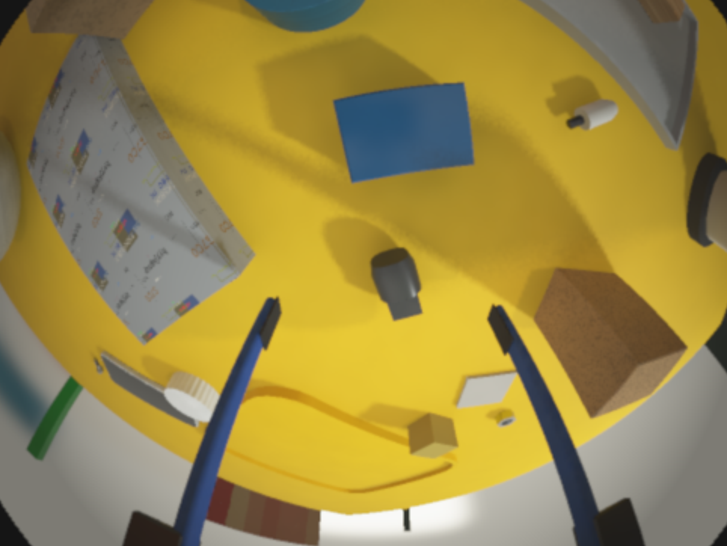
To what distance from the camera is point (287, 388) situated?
20.4 cm

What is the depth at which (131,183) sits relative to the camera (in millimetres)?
96

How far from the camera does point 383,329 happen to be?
0.549 ft

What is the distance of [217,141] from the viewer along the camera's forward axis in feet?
0.360

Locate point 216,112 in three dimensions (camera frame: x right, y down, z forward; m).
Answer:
(-0.072, -0.078, 0.102)

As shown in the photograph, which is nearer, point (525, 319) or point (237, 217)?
point (237, 217)

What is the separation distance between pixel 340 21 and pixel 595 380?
207 mm

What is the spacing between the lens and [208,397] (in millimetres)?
206

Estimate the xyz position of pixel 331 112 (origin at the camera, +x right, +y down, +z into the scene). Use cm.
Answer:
(-1.5, -7.1, 10.5)

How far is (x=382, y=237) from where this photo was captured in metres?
0.135

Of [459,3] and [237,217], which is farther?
[237,217]

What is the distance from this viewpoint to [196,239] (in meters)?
0.112

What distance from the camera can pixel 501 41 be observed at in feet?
0.265

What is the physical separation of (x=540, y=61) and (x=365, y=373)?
0.224 meters

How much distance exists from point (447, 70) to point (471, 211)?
0.070 metres

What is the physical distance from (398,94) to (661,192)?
8.20 inches

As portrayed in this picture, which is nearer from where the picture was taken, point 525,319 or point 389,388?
point 525,319
